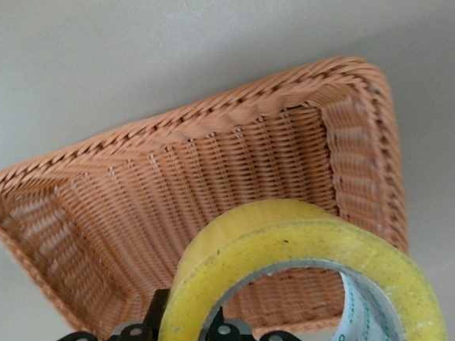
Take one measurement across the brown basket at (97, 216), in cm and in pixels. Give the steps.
True size ~ 34.0 cm
Edges: (15, 256), (399, 145)
Size in pixels = sqrt((399 - 15)**2 + (256 - 145)**2) = 400 px
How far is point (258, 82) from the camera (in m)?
0.198
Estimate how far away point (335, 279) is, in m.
0.312
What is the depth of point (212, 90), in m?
0.258
